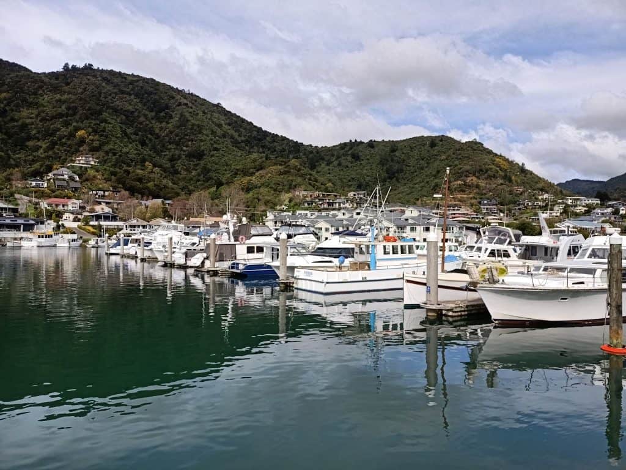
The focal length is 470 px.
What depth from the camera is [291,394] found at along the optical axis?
39.8 ft

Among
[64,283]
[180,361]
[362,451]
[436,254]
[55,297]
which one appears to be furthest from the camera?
[64,283]

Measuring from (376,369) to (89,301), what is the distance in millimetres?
19640

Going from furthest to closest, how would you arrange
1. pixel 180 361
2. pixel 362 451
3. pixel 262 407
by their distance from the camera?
pixel 180 361, pixel 262 407, pixel 362 451

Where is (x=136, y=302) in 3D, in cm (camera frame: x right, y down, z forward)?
(-1019, 387, 2736)

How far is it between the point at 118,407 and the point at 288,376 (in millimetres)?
4560

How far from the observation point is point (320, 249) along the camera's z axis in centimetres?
3900

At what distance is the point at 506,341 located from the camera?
17.8 meters

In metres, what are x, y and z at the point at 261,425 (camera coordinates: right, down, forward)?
(-1.10, 4.12, 10.23)

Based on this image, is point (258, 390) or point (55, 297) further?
point (55, 297)

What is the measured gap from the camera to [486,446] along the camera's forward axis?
9438 mm

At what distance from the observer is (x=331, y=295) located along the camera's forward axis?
2923 centimetres

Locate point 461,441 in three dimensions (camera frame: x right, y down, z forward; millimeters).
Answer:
(3018, 4200, 9641)

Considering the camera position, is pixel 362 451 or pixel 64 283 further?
pixel 64 283

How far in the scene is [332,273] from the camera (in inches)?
1161

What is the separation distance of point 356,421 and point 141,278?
107 ft

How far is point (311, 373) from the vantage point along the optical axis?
546 inches

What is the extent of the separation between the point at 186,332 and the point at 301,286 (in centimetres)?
1256

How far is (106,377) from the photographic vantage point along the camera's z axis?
13.4m

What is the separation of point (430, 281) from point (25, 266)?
45.4 m

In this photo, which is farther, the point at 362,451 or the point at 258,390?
the point at 258,390

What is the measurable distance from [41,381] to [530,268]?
2333 cm

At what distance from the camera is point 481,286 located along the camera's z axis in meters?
19.3
